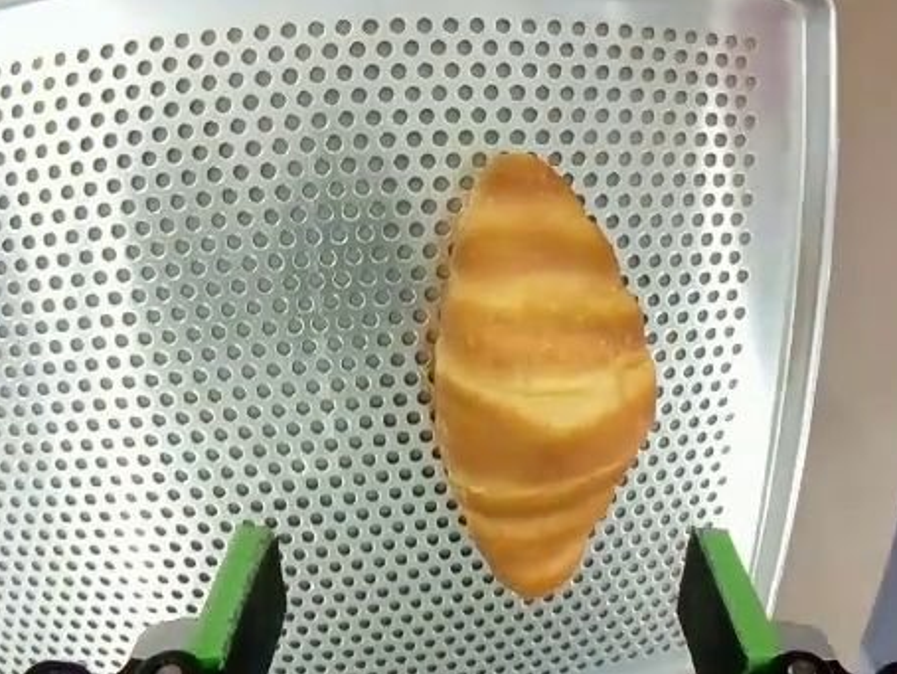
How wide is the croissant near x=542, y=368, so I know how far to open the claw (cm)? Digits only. 6.6
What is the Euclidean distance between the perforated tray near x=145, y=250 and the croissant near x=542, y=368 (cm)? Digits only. 12.6
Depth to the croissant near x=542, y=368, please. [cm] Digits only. 19.3
